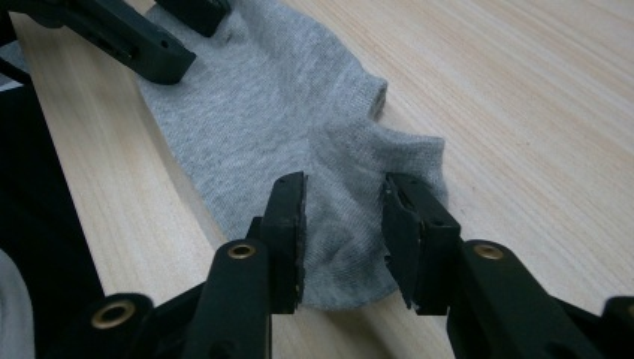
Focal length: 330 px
Looking at the point at [287, 326] and the point at [256, 328], the camera sits closer to the point at [256, 328].
The depth at the point at [177, 26] is sixteen centimetres.
The distance of the point at [287, 326] from the point at [301, 202] is about five centimetres.
Between the point at [112, 323] and the point at [443, 310], the lens is nearest to the point at [112, 323].
Seen from the camera, the point at [211, 202] lies at a depth of ten centimetres.
The z-distance from the camera to the point at [301, 202] is eight centimetres.
